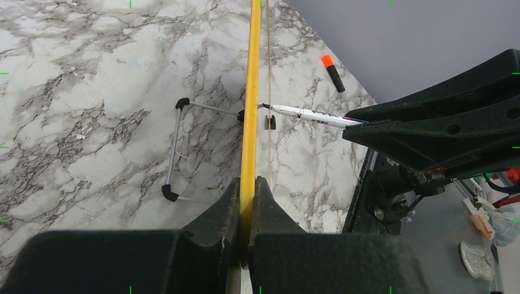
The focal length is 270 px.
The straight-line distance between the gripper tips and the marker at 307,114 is 10.5cm.
